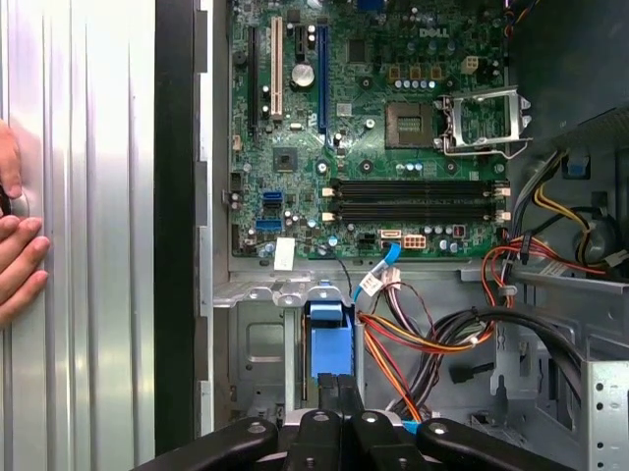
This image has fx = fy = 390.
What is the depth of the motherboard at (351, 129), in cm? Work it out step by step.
Real size: about 24.1 cm
Opposite edges: (231, 129), (508, 129)
Size in pixels = 508 - 231 = 277 px
Distance from the camera = focal length * real size / size in pixels = 390 * 24.1 / 277 = 33.9 cm
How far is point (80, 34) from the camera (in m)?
0.361
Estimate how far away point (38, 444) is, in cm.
35.5
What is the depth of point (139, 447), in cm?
35.7
